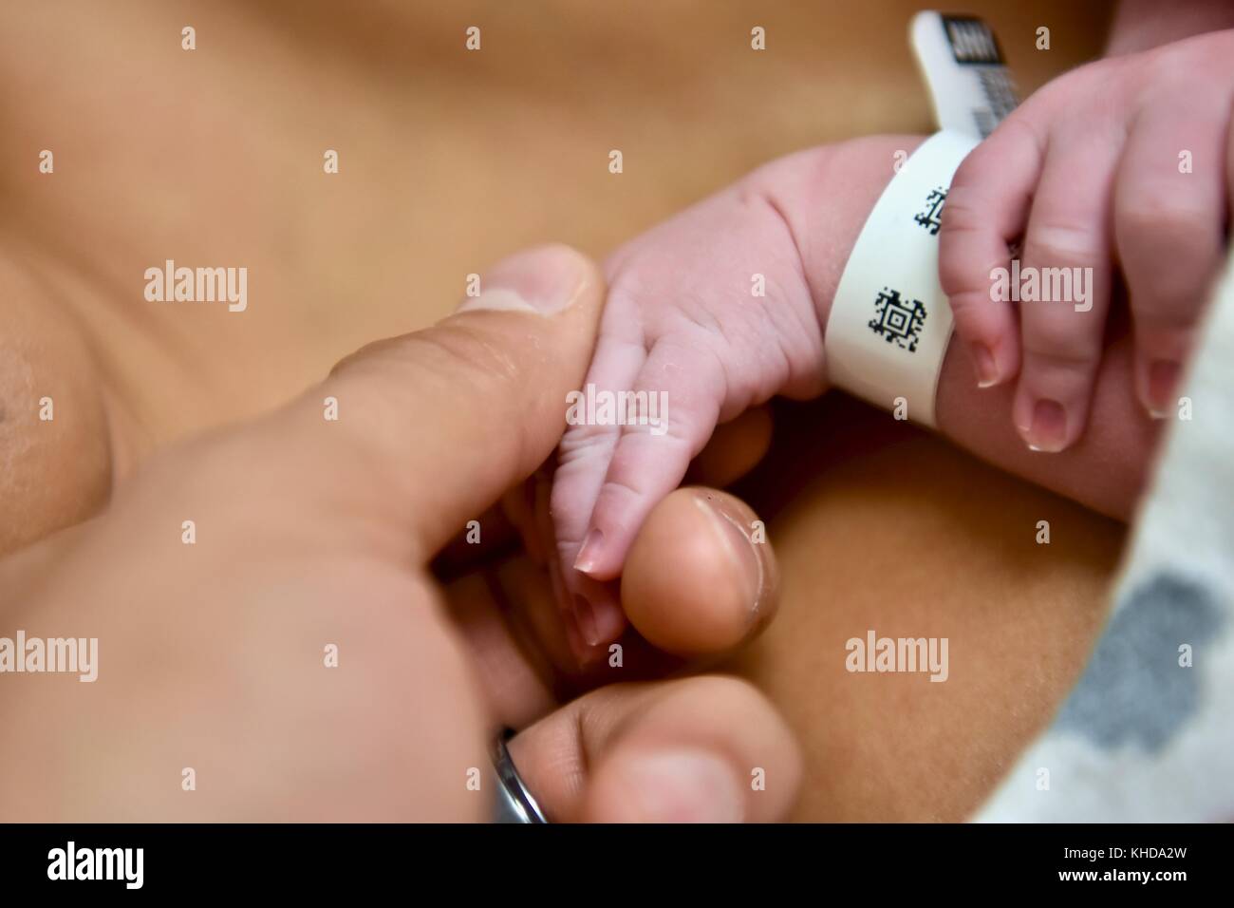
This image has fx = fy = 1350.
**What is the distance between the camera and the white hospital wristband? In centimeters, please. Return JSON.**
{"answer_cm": 18.3}

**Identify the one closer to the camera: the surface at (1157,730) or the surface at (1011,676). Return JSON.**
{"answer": "surface at (1157,730)"}

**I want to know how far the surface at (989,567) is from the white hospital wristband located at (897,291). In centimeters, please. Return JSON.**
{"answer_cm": 3.9}

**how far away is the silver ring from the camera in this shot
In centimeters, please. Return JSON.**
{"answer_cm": 15.8}

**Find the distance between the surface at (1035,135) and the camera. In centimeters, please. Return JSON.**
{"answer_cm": 17.2}

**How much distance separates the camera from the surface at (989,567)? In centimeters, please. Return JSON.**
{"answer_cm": 17.6}

